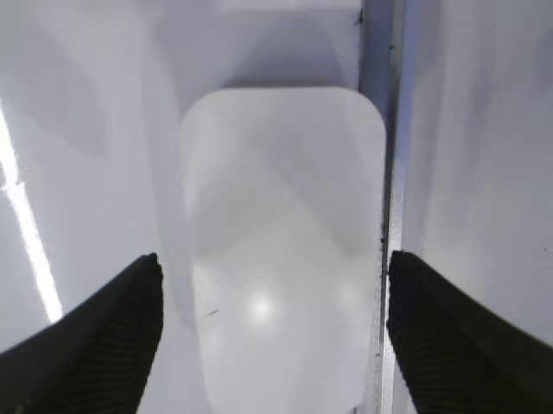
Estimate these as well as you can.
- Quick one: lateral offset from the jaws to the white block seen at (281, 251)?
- 0.2 centimetres to the right.
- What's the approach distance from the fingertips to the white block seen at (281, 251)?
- 1.1 centimetres.
